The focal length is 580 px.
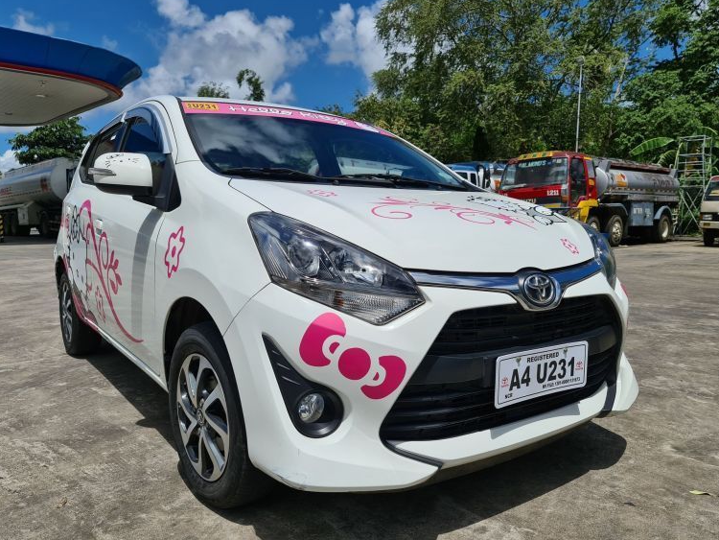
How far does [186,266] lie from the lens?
2.17 meters

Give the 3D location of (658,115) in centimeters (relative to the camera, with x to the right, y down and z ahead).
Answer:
(1262, -652, 2449)

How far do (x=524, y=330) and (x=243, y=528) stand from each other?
3.86ft

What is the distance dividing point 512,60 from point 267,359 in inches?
1093

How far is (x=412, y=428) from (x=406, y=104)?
3117 cm

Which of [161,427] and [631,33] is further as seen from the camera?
[631,33]

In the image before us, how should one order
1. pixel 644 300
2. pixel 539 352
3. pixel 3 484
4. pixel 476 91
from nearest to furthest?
pixel 539 352
pixel 3 484
pixel 644 300
pixel 476 91

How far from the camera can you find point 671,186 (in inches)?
746

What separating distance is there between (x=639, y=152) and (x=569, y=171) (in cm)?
1274

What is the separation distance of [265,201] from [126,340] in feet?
4.53

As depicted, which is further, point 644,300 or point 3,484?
point 644,300

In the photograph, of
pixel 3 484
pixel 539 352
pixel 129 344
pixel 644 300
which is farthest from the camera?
pixel 644 300

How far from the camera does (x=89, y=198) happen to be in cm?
350

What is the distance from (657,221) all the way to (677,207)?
2.84 metres

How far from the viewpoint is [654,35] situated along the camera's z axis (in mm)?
28109

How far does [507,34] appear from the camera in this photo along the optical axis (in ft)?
89.2

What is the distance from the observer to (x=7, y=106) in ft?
76.6

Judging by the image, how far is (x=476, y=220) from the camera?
86.3 inches

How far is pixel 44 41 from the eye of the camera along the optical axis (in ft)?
59.2

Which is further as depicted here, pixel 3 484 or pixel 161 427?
pixel 161 427

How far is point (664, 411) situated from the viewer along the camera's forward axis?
3.08 m

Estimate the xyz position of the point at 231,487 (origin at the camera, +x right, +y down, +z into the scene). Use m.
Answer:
(-0.43, 0.74, 1.97)

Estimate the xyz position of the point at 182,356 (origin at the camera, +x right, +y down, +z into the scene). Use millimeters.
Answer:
(-675, 329, 2220)
